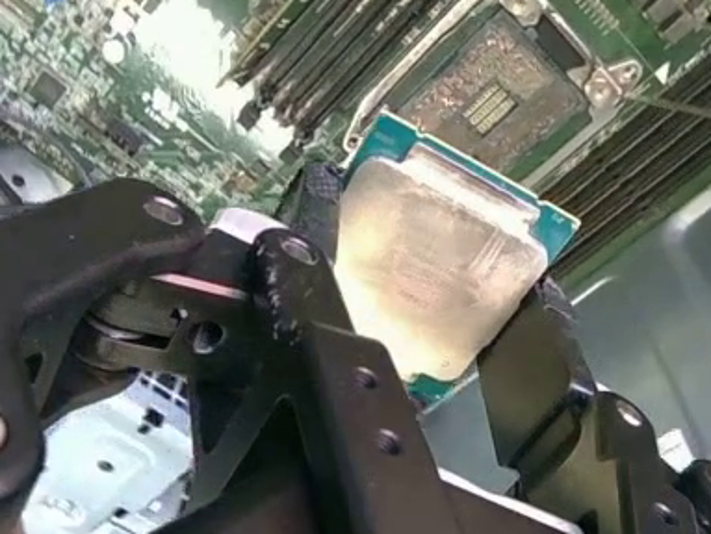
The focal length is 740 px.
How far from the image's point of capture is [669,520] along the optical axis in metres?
0.092

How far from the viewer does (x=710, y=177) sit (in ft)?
0.986

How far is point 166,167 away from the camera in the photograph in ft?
1.018

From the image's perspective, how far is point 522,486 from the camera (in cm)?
12.1

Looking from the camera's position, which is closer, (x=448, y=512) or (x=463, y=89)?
(x=448, y=512)

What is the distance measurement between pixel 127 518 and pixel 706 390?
0.766ft

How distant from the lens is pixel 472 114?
0.288 metres

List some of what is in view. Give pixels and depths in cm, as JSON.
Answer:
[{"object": "cpu", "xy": [442, 264], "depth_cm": 14.3}]

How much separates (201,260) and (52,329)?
2.9 cm

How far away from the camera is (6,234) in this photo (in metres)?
0.085

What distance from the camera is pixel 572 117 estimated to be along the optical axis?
0.946 ft

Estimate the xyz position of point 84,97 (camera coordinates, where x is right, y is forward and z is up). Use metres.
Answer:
(-0.107, 0.296, 0.067)

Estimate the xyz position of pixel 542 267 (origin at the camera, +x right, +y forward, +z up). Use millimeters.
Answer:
(37, 143, 0)

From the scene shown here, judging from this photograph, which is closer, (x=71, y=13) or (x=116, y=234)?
(x=116, y=234)

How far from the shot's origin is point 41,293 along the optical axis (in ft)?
0.260

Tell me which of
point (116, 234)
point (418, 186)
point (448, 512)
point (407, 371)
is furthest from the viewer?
point (407, 371)

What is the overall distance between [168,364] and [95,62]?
0.218 m

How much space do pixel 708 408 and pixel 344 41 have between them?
0.182 m
